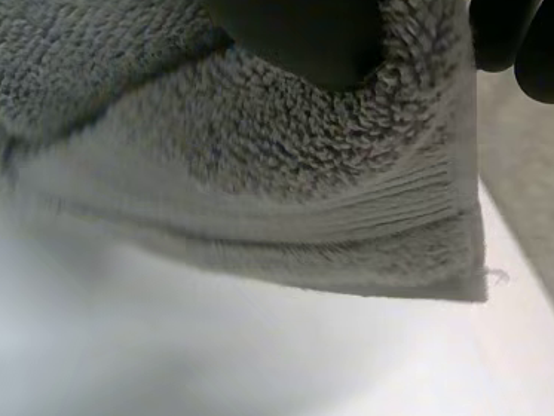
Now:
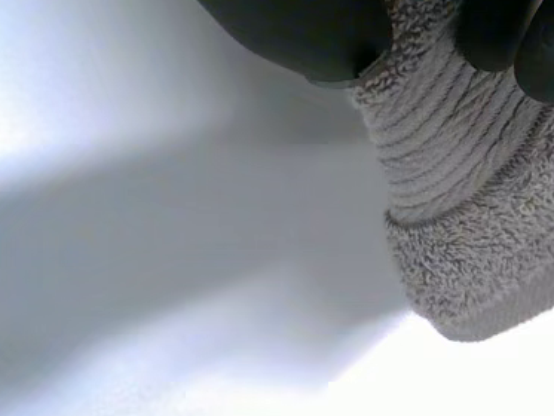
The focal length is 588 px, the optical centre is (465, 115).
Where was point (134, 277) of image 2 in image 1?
[227, 409]
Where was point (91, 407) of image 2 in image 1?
out of view
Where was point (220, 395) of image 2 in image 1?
out of view
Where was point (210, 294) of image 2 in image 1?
out of view
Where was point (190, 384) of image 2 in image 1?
out of view
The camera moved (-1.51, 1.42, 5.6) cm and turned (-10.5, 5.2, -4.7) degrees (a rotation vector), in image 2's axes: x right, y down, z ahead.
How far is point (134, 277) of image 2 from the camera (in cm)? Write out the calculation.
Match in image 1: (227, 409)
Lens distortion: small
Without the rotation = (227, 409) rotated by (10.5, -5.2, 4.7) degrees = (163, 272)
Parallax in x = 163 - 134 = 29 px
Pixels from centre = 163 - 465 = -302 px
Depth = (focal length * move right - pixels from centre * move ahead) / parallax = (588 * (-1.51) - (-302) * 5.6) / 29 = (-887.88 - (-1691.2)) / 29 = 803.32 / 29 = 27.7 cm
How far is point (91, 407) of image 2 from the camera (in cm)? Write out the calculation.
Match in image 1: out of view, so can't triangulate
Depth by eye: about 23.4 cm
